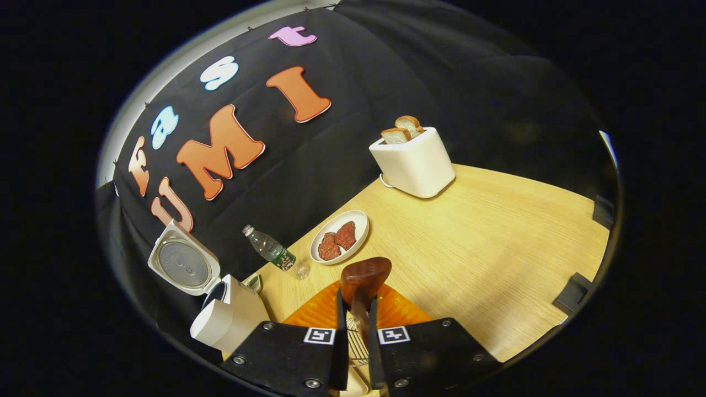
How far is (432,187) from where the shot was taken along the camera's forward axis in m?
0.364

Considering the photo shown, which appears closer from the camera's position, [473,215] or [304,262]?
[473,215]

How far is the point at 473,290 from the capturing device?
0.566 ft

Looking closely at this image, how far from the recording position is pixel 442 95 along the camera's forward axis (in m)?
0.603

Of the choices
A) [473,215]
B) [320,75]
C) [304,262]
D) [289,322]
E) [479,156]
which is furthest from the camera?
[479,156]

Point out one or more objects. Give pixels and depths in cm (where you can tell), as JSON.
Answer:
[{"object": "white plate", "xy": [361, 235], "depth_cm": 40.2}, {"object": "wooden spoon", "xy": [365, 275], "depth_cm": 9.8}, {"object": "small water bottle", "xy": [270, 249]}, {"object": "cooker", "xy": [226, 322]}, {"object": "white toaster", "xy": [416, 162], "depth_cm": 33.8}, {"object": "wire chopstick holder", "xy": [357, 339]}]

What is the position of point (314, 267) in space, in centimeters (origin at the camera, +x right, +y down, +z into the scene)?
(-11.6, 20.6, 45.1)

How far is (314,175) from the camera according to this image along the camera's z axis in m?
0.695

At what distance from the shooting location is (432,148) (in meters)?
0.329

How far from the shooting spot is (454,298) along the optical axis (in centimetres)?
18.3

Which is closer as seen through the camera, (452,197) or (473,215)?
(473,215)

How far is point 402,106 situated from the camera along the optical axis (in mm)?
682

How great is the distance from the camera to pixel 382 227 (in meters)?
0.428

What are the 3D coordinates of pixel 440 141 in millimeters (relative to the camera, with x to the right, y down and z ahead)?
(183, -149, 332)

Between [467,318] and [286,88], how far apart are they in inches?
35.60

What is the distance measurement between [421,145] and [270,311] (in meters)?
0.613

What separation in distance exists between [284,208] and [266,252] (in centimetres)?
33.6

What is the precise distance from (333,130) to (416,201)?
1.527 ft
